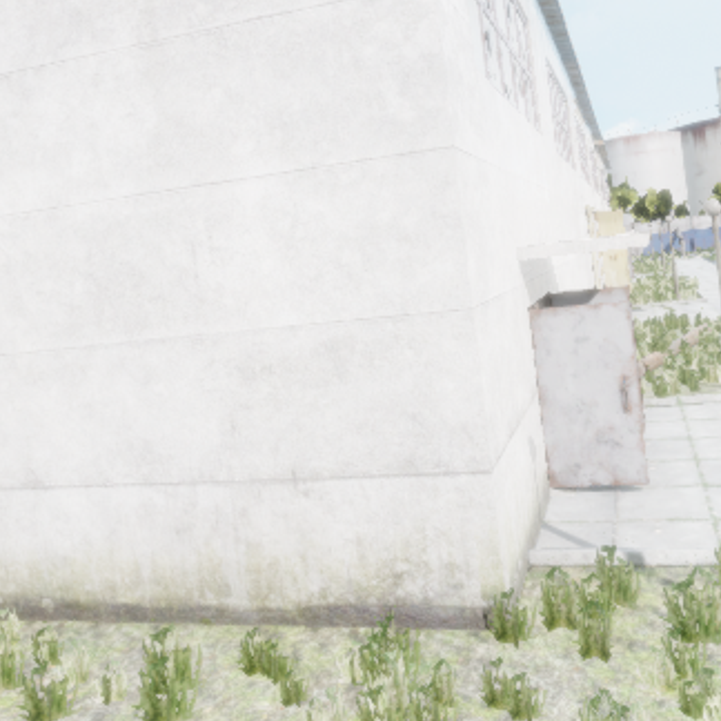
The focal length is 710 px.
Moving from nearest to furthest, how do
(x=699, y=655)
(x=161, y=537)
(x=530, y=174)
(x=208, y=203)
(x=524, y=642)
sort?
(x=699, y=655)
(x=524, y=642)
(x=208, y=203)
(x=161, y=537)
(x=530, y=174)

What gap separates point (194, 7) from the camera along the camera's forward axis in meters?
6.16

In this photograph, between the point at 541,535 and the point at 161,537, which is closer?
the point at 161,537

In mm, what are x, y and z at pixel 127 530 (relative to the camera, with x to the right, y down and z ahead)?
(-2104, 1503, 7319)

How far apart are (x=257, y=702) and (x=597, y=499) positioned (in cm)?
448

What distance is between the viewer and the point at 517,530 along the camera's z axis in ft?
22.1

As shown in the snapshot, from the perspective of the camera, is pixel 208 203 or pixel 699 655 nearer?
pixel 699 655

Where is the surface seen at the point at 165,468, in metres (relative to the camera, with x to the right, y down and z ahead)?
(-1.73, 0.92, 7.06)

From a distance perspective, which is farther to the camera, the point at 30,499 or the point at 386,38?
the point at 30,499

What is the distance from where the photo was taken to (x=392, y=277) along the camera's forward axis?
19.4 ft

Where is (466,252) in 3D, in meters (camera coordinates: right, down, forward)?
(0.88, -0.90, 5.69)

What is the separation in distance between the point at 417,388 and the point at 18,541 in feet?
14.5

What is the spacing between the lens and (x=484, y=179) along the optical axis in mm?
6621

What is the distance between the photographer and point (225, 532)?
6.93 meters

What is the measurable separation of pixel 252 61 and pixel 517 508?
472cm

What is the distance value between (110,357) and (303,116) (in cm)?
293

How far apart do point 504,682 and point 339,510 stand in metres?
1.97

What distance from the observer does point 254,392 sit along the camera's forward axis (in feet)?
21.6

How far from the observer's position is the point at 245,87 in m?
6.11

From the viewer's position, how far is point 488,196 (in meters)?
6.76

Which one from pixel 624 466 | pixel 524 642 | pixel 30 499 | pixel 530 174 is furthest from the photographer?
pixel 530 174

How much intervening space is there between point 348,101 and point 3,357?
4.31m

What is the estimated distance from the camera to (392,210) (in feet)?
19.1
